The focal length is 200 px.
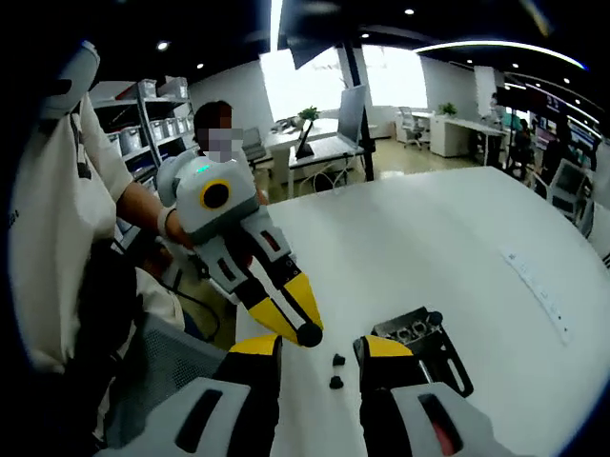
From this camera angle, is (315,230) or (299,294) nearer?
(299,294)

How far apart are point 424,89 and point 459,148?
1.841 metres

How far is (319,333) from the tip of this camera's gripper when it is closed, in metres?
0.013

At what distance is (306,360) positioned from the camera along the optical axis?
0.256 meters

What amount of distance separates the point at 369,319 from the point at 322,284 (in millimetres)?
111

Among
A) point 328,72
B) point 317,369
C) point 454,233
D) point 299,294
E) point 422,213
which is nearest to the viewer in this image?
point 299,294

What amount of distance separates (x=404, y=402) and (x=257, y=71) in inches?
170.20

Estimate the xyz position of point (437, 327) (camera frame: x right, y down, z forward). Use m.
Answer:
(0.156, 0.110, 0.209)

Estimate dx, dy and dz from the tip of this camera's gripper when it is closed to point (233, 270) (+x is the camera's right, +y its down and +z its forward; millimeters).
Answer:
(-74, -36, 37)

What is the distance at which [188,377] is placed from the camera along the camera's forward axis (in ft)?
0.634

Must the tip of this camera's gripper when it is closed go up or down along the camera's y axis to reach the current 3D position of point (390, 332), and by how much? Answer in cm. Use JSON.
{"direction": "down", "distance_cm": 5.4}

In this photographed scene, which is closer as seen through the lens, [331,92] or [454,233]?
[454,233]

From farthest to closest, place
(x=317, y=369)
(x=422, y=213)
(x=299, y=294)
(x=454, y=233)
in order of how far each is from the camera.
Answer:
(x=422, y=213) → (x=454, y=233) → (x=317, y=369) → (x=299, y=294)

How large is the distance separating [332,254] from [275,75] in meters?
4.009

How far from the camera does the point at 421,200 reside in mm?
533

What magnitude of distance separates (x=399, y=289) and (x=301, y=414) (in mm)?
253

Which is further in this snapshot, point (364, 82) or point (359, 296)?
point (364, 82)

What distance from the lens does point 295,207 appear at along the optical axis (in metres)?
0.615

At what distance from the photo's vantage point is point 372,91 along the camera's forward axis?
3208 mm

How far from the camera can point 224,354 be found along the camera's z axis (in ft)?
0.880

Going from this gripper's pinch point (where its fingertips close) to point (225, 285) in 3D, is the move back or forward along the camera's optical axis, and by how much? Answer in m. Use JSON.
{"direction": "forward", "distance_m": 0.030}

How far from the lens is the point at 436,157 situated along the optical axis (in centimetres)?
268.9

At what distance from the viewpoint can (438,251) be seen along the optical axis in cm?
37.0

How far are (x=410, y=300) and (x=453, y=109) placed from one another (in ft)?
13.177

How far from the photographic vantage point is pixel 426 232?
1.386 ft

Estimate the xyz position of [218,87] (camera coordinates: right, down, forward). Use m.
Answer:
(-1.874, -3.007, 2.743)

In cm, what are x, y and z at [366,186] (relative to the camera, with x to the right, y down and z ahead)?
(17.4, -18.8, 65.5)
